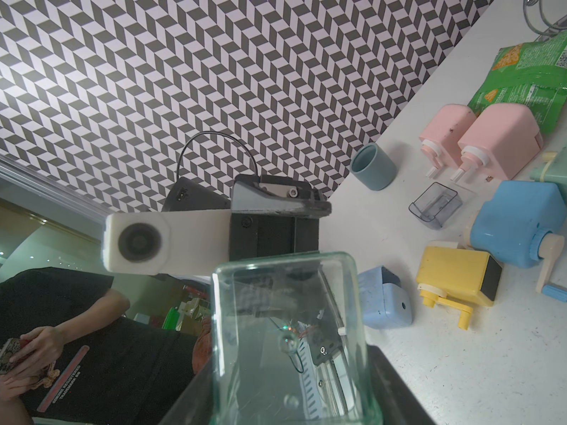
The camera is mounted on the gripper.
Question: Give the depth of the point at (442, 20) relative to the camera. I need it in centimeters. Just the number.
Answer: 59.4

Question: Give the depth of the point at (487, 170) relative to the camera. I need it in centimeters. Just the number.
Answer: 35.0

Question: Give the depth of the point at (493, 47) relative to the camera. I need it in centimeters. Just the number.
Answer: 48.8

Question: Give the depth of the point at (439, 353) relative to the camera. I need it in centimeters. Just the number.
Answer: 29.7

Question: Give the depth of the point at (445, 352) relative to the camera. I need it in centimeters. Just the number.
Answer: 29.2

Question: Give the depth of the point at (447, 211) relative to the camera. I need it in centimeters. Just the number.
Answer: 37.4

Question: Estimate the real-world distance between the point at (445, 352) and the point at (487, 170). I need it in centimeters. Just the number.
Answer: 24.1

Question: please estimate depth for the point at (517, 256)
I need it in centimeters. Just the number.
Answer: 25.4

